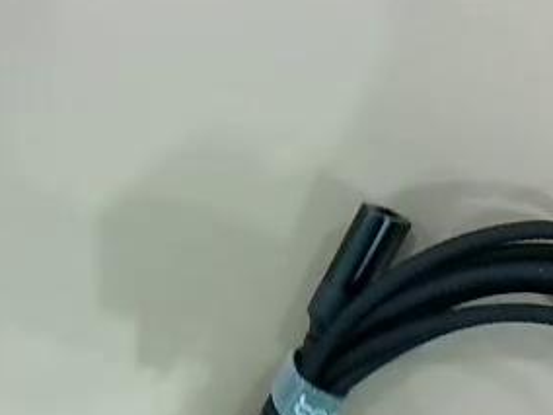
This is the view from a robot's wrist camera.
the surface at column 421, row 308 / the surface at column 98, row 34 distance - 10.2 centimetres
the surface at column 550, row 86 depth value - 16.4 centimetres
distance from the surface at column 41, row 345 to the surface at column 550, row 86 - 15.0 centimetres
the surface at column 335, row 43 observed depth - 16.6 centimetres
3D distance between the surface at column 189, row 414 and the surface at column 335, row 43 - 10.4 centimetres
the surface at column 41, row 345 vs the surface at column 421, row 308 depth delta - 2.5 centimetres
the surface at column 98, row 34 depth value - 16.8 centimetres
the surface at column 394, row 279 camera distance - 15.5 centimetres
